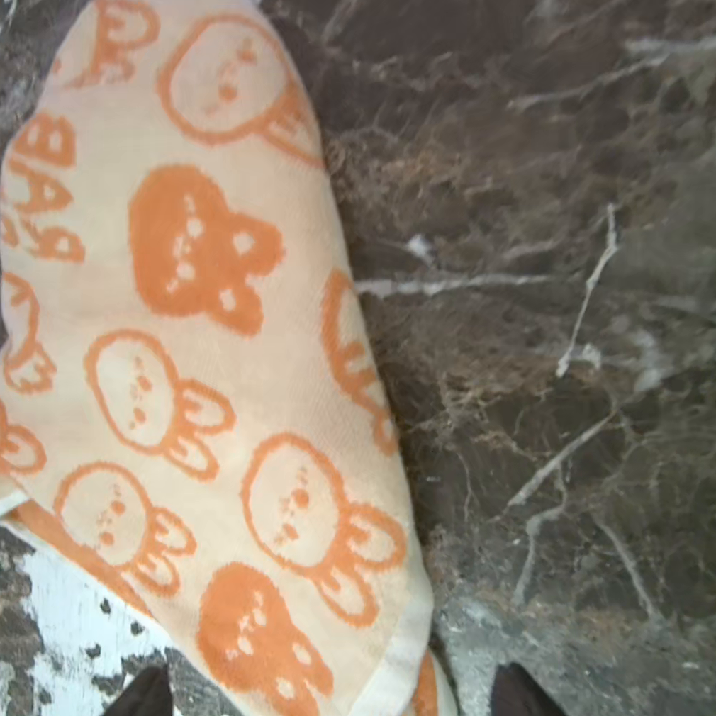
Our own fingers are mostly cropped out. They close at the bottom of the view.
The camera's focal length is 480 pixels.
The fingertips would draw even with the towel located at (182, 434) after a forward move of 95 mm.
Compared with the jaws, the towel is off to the left.
